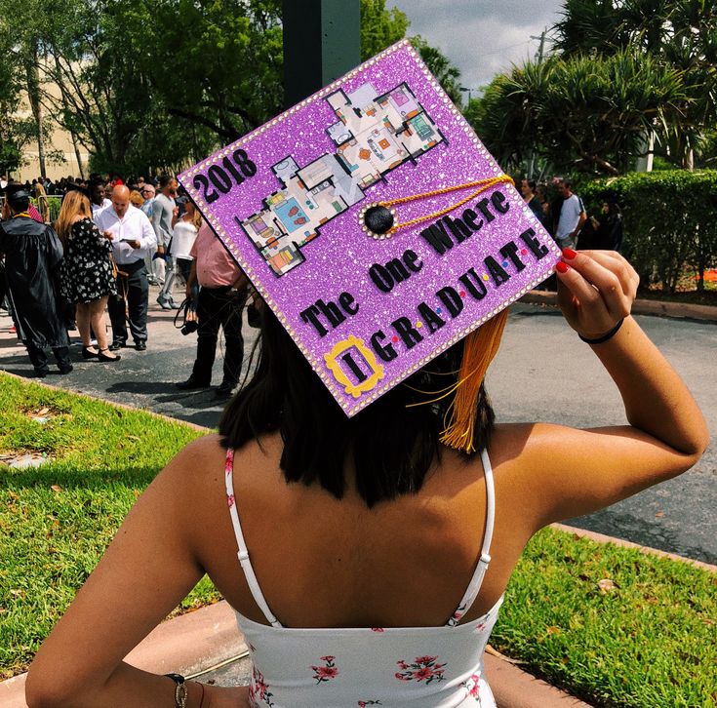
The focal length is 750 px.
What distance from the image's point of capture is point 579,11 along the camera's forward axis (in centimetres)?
1745

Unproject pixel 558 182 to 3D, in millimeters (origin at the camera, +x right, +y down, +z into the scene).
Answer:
(3186, -2727, 11891)

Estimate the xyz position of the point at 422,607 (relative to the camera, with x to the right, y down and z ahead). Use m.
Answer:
(0.10, 0.39, 1.15)

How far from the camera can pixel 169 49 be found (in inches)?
1214

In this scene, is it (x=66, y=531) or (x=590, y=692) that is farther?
(x=66, y=531)

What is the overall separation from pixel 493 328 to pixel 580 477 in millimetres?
262

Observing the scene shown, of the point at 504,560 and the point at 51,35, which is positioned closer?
the point at 504,560

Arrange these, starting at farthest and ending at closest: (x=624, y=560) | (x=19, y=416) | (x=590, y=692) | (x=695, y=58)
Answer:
(x=695, y=58) → (x=19, y=416) → (x=624, y=560) → (x=590, y=692)

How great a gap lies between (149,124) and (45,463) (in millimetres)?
39531

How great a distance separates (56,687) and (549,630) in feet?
7.31

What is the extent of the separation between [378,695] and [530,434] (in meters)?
0.50

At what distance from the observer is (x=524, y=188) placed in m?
13.4

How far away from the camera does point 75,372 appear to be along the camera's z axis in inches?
307

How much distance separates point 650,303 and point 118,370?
7.11 metres

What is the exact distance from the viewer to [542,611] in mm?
2988

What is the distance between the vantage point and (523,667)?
109 inches

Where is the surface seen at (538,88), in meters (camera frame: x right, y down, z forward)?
(3.47, -5.11, 14.35)

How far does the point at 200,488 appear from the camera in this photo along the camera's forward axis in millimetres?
1100

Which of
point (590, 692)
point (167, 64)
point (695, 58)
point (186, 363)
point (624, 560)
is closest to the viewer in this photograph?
point (590, 692)

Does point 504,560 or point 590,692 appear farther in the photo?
point 590,692

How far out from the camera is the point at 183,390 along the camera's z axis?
7.06m

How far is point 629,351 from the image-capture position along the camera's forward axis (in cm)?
114

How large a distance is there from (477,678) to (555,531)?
2.68 m
